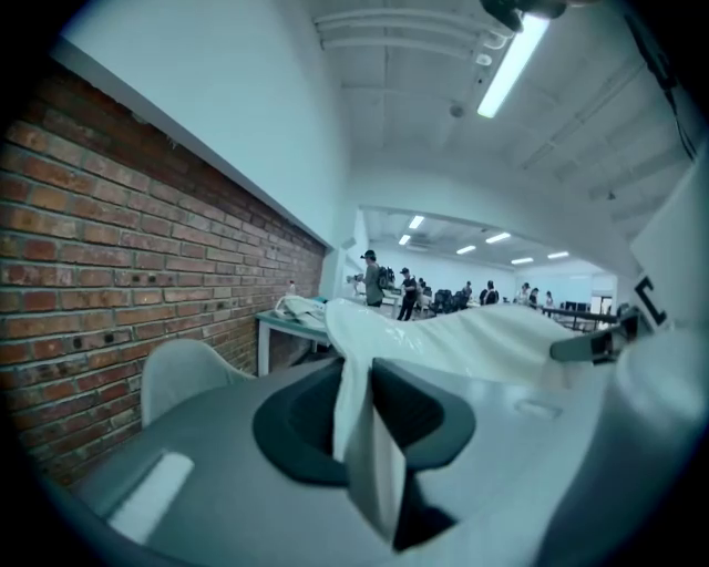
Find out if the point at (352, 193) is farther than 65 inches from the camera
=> yes
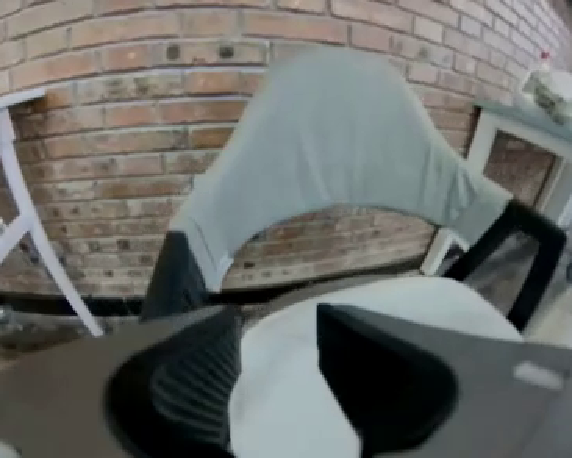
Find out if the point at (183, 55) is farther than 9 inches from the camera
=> yes
